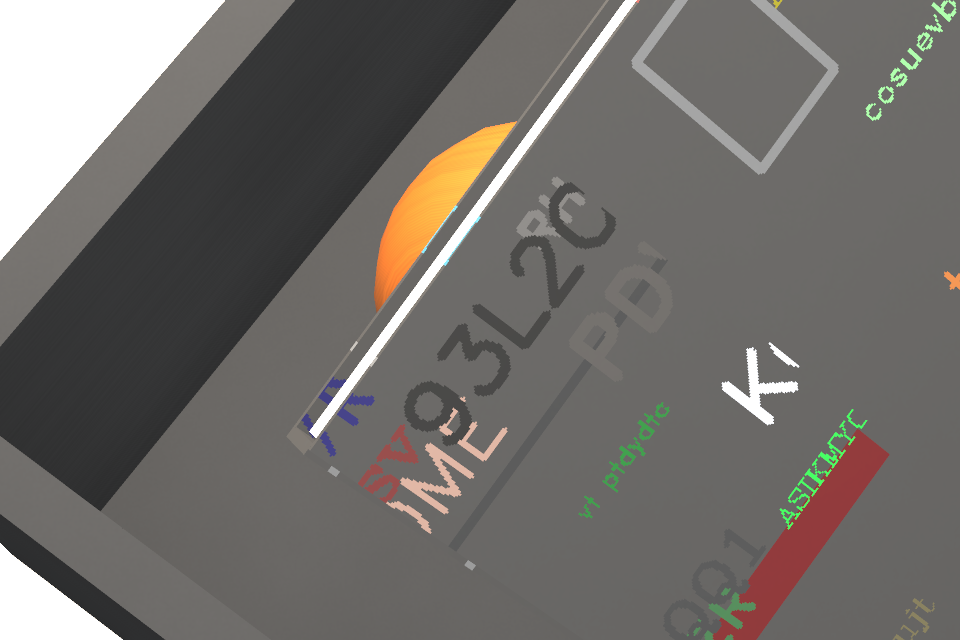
From where the camera stands, is the spot at 136,203 or the spot at 371,187 closer?
a: the spot at 136,203
b: the spot at 371,187
Answer:
a: the spot at 136,203
Taking 500 mm as the threshold, is the spot at 508,307 beyond it from the camera?
a: No
b: Yes
Answer:
a: No
How much distance separates the camera from the spot at 944,477?
a: 904 mm
b: 320 mm
c: 1519 mm
d: 538 mm
Answer:
b: 320 mm
Report the depth value at the spot at 599,319.
a: 295 mm
b: 459 mm
Answer:
a: 295 mm
Give me the range from the camera to the spot at 594,383.
a: 1269 mm
b: 614 mm
c: 2623 mm
d: 297 mm
Answer:
d: 297 mm
how far away is the spot at 950,346 from the camera in this shot
a: 316 mm
b: 180 mm
c: 102 mm
Answer:
a: 316 mm
What distance is there between the spot at 371,187 and the spot at 136,203?
a: 127 mm
b: 185 mm
Answer:
a: 127 mm
